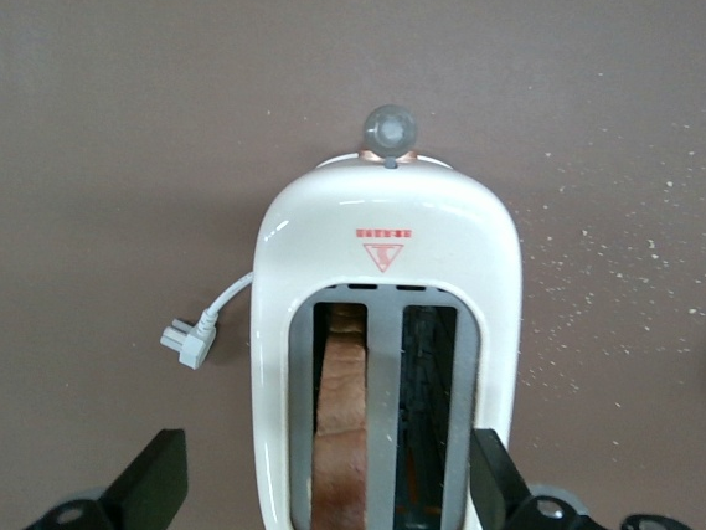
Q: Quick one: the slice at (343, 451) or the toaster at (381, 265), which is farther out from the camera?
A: the toaster
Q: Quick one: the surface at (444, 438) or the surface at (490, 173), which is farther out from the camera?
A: the surface at (490, 173)
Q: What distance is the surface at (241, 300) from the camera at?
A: 389 mm
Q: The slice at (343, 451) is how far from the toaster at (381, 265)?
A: 79 mm
